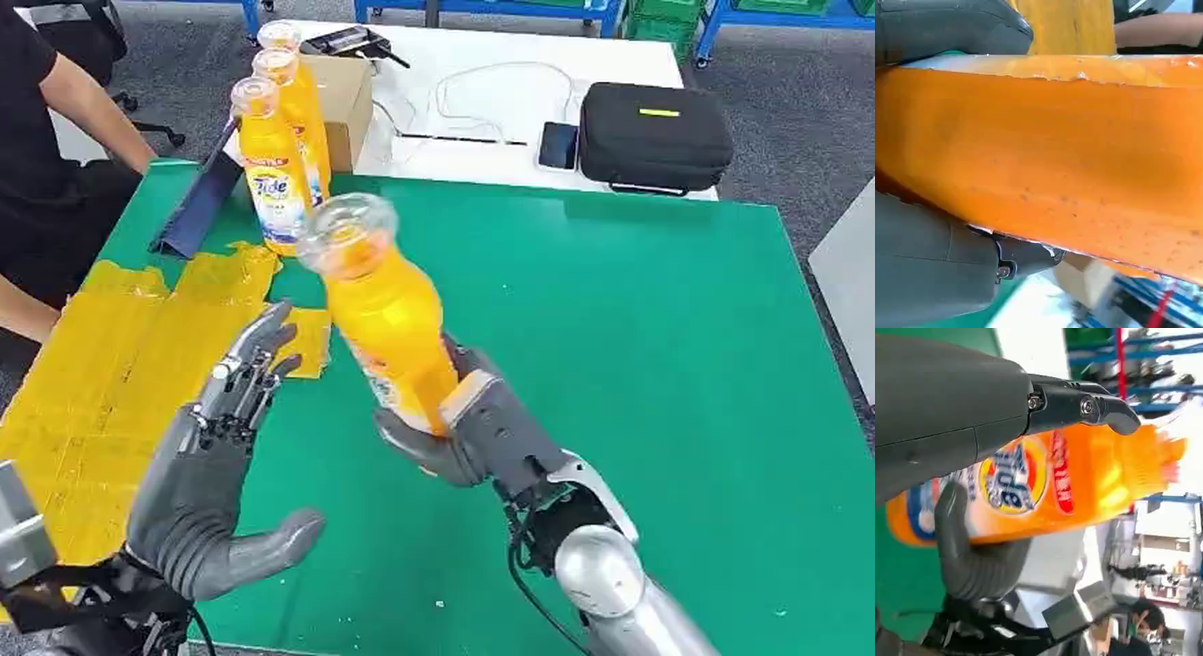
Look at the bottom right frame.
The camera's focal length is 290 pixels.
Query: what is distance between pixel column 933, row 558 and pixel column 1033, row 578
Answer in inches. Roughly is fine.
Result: I get 39 inches.
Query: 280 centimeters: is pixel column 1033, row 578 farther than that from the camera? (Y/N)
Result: N
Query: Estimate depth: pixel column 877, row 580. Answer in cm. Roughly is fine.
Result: Estimated at 48 centimeters.
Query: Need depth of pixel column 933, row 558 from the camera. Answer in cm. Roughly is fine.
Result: Around 58 centimeters.
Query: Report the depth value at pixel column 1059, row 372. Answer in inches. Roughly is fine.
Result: Roughly 47 inches from the viewpoint.
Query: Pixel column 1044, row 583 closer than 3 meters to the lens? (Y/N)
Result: Y
